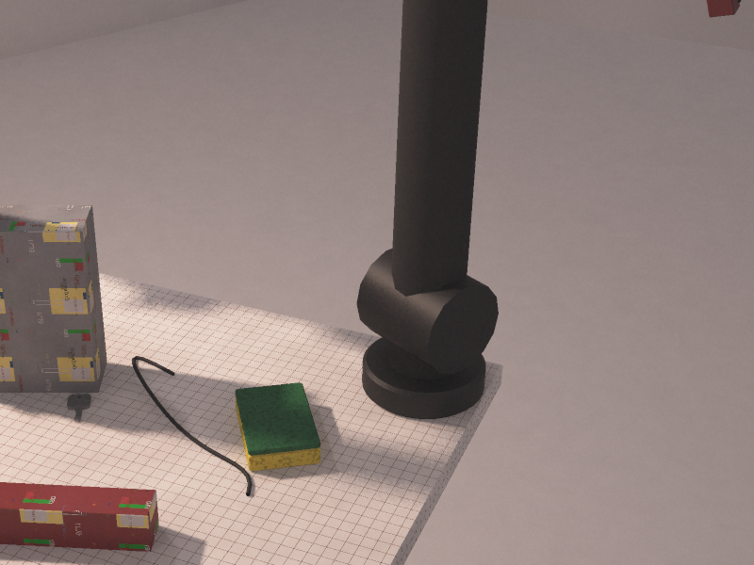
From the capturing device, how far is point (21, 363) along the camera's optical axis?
1357 millimetres

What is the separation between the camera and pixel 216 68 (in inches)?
192.93

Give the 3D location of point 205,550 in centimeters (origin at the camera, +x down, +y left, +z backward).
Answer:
(25.1, 16.0, -116.3)

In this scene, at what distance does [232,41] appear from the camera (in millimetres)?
5181

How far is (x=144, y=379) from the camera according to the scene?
1.405 meters

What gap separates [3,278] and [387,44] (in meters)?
4.048

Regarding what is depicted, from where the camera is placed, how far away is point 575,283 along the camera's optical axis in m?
3.469

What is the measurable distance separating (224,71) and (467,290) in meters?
3.736

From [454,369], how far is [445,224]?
17.1cm

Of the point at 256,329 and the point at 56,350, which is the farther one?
the point at 256,329

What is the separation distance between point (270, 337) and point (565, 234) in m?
2.352

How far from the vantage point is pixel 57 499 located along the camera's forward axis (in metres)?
1.154

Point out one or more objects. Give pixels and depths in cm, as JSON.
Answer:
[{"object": "sponge", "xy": [277, 427], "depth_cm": 128.9}]

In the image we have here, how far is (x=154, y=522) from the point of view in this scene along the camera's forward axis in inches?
45.95

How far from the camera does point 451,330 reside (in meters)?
1.310

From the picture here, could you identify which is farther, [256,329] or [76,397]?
[256,329]

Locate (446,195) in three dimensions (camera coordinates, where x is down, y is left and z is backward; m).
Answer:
(-0.088, -0.070, -1.251)

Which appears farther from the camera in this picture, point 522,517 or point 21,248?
point 522,517
